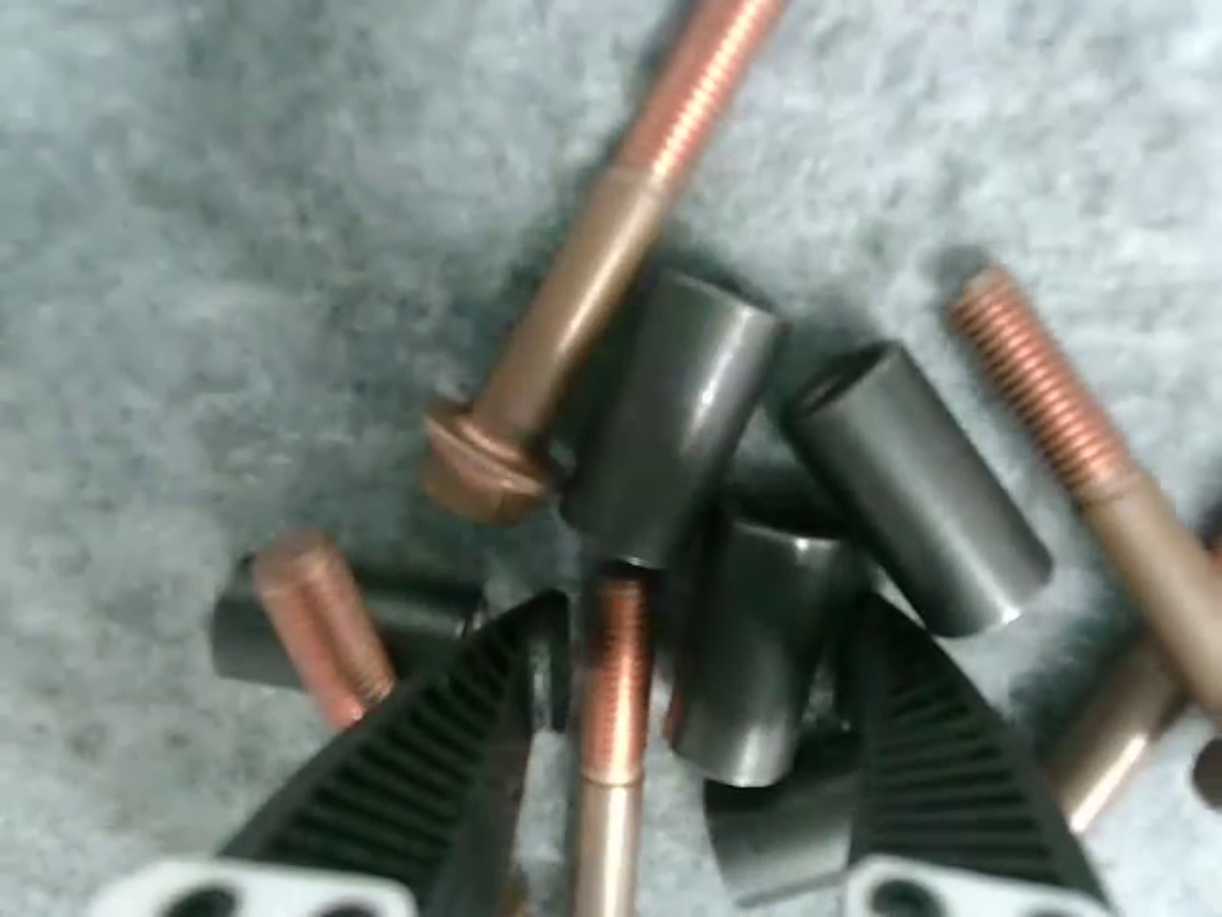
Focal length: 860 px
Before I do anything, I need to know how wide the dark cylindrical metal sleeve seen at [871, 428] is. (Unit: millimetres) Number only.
17
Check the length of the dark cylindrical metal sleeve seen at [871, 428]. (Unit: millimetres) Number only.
38
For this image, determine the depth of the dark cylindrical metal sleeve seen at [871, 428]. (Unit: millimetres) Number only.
99
